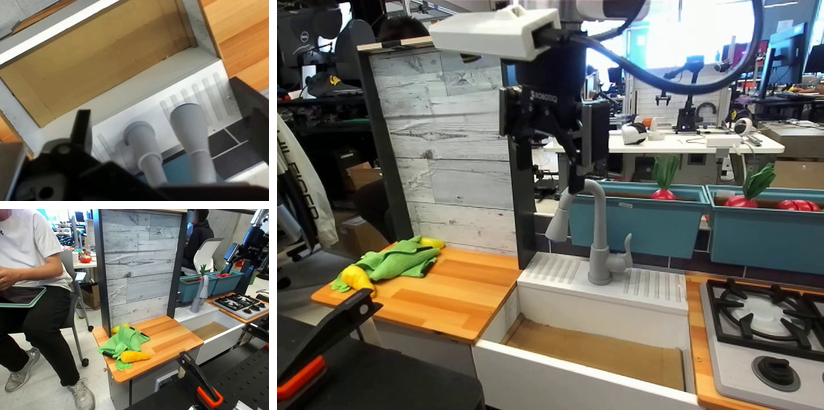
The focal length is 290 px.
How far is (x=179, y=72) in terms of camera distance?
47.3 cm

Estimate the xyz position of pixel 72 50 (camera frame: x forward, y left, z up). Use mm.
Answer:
(486, 104, 85)

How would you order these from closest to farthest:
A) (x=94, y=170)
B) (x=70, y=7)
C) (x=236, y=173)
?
(x=94, y=170) < (x=236, y=173) < (x=70, y=7)

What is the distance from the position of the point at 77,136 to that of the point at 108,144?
13.71 inches

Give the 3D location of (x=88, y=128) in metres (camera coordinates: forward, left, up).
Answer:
(0.134, 0.021, -0.013)

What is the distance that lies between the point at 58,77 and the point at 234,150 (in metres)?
0.308

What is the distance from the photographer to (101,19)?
47.2 centimetres

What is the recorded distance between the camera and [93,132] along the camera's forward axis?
0.456 metres

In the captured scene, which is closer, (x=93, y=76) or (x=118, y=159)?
(x=118, y=159)

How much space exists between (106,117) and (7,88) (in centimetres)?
17.9

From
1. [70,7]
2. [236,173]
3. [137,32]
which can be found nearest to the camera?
[236,173]

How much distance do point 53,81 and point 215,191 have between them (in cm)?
44.3

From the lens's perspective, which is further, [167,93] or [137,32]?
[137,32]

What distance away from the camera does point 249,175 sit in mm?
408

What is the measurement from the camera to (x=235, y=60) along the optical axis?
1.430ft

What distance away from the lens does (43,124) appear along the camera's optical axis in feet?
1.753

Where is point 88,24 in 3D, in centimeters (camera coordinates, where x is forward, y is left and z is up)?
(47.3, 7.7, 12.6)

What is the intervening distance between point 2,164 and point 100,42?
40.9 cm

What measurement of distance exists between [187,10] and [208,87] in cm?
12.9

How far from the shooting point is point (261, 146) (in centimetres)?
15.1

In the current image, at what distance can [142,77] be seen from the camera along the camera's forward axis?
0.523 metres

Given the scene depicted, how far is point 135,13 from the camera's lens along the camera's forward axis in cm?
47.6

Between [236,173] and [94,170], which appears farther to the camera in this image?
[236,173]
